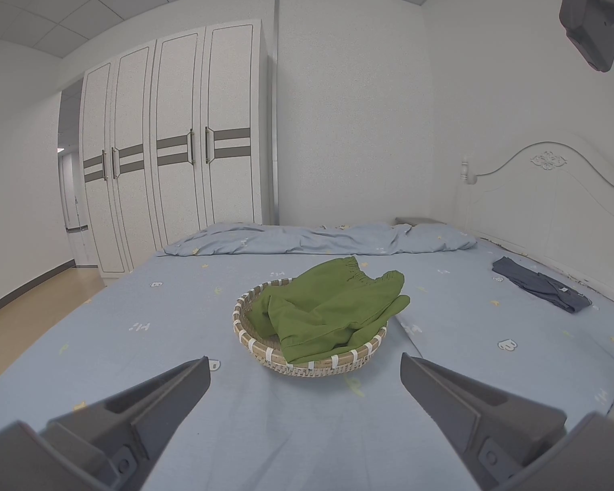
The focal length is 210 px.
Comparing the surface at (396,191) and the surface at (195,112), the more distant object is the surface at (396,191).
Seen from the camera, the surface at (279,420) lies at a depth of 21.7 centimeters.
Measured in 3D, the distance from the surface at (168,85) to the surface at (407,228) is 181.7 centimeters.
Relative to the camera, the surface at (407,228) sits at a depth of 109.0 centimeters.
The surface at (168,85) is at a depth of 106.6 centimeters.
